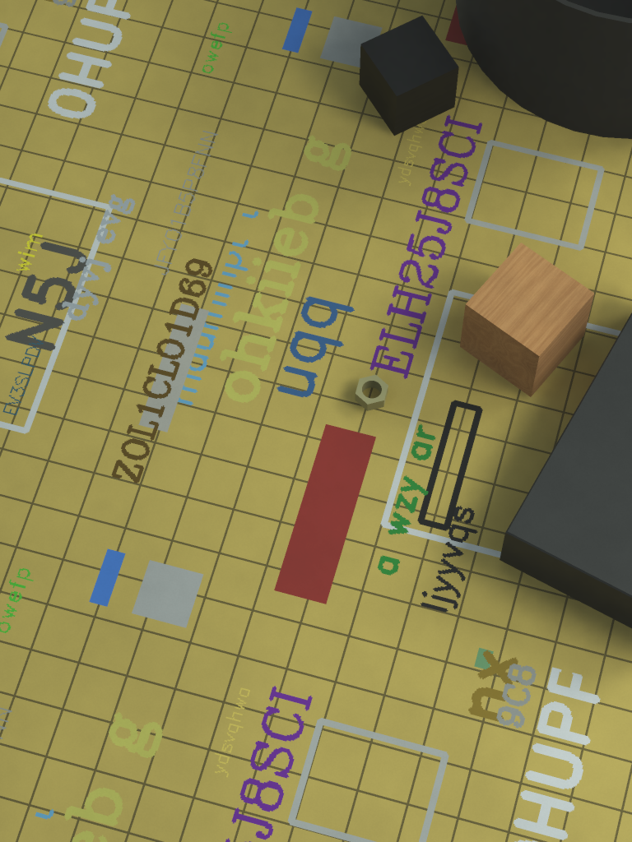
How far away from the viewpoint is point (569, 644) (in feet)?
3.714

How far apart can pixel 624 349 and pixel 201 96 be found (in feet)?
0.975

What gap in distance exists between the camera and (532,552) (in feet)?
3.676

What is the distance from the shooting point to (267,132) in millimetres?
1265

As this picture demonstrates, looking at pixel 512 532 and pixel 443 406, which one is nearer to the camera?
pixel 512 532

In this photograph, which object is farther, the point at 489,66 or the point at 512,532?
the point at 489,66

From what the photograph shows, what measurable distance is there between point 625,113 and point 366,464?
10.01 inches

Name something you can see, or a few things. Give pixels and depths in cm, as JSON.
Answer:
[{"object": "cube", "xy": [408, 75], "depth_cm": 123.4}]

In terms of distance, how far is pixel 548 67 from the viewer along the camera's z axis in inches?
48.10

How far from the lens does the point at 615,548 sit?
111.3cm

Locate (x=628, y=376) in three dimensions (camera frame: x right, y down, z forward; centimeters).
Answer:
(16.4, -2.4, 115.5)

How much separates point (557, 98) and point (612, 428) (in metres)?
0.213

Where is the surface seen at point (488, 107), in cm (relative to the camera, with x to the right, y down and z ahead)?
(10.0, -18.2, 127.3)

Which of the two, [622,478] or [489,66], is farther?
[489,66]

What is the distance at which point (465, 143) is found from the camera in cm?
126.2

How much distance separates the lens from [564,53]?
1203mm

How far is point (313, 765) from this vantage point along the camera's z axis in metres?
1.104

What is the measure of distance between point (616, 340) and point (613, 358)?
0.038 ft
